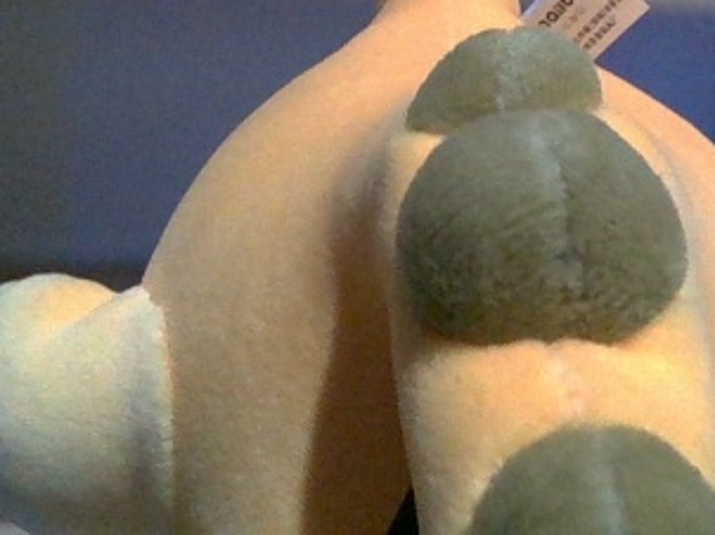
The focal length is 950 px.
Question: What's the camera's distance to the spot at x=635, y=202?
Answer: It's roughly 70 mm from the lens.

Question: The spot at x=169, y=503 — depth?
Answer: It's 140 mm away.

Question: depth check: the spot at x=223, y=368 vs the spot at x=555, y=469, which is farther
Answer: The spot at x=223, y=368 is the farther one.

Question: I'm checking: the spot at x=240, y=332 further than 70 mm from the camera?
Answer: Yes.

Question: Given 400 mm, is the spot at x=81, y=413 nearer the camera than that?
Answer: Yes.

